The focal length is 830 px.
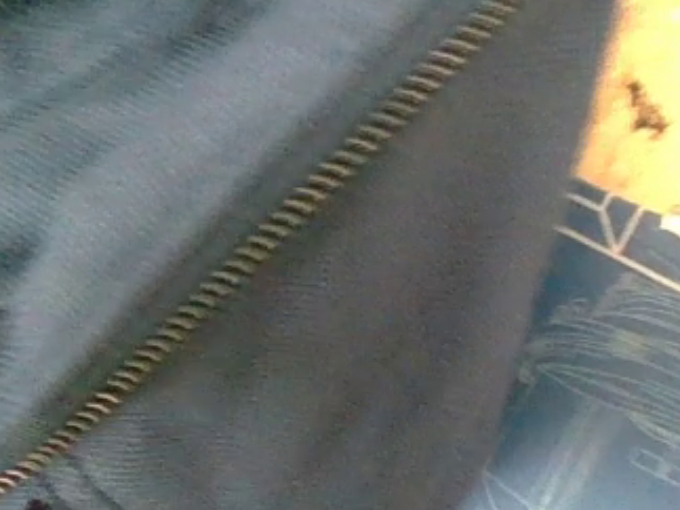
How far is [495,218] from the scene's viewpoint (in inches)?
4.72

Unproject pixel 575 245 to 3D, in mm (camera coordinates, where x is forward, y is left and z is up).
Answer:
(133, -38, 2)

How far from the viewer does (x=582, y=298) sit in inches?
5.16

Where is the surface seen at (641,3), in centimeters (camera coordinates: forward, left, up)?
(14.2, -5.2, 4.3)

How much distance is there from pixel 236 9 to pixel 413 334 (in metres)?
0.061

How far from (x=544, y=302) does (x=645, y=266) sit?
0.017 m

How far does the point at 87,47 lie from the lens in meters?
0.148

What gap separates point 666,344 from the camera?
0.125m

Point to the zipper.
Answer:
[323, 194]

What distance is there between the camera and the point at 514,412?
0.133m

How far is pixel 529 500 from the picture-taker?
5.13 inches

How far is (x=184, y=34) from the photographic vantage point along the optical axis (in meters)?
0.143

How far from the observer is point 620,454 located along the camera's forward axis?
12.6 cm
